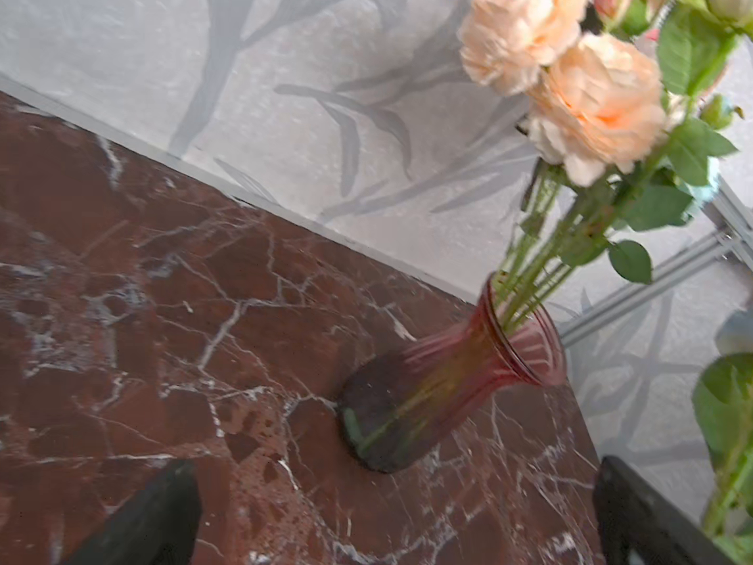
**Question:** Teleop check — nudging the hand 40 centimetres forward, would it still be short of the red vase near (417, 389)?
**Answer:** no

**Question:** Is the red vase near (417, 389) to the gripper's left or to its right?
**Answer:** right

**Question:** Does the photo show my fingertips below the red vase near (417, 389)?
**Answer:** yes

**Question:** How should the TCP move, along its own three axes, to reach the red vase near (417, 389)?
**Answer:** right by 2.1 centimetres, then down by 21.4 centimetres, then forward by 23.5 centimetres

